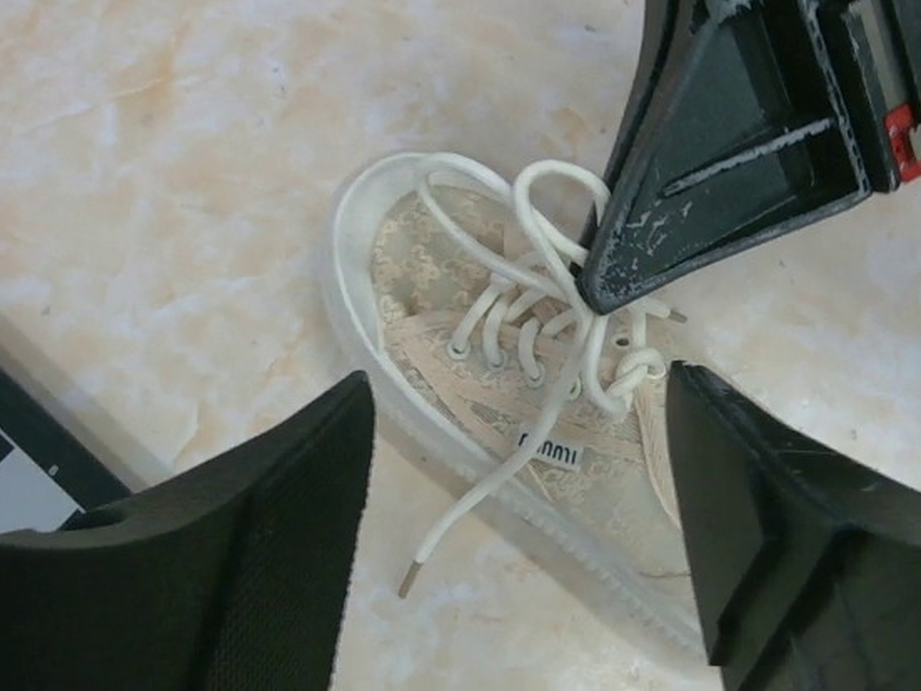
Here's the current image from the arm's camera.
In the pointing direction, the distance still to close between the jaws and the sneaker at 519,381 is 5.5 cm.
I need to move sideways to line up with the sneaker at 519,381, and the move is 0.3 cm to the left.
